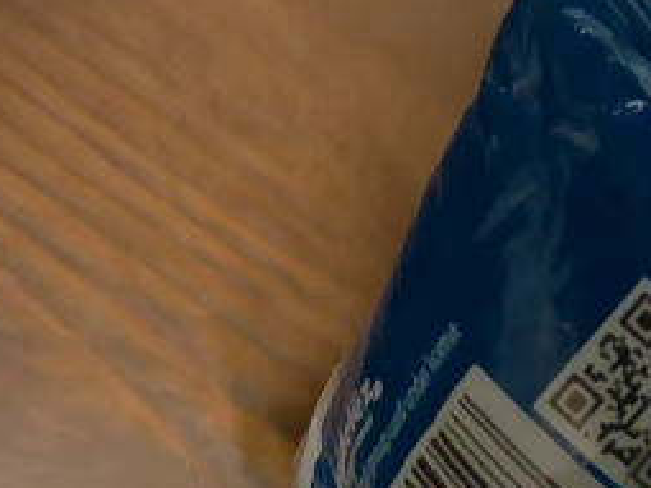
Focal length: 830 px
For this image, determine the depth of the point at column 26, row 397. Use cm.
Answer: 25.3 cm
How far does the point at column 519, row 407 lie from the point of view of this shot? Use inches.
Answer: 2.6 in
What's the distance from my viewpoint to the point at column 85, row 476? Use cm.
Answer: 24.9 cm
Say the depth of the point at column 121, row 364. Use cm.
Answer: 25.8 cm
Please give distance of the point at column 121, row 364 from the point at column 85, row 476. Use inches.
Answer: 1.3 in
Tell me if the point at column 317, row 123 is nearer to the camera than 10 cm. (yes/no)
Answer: no
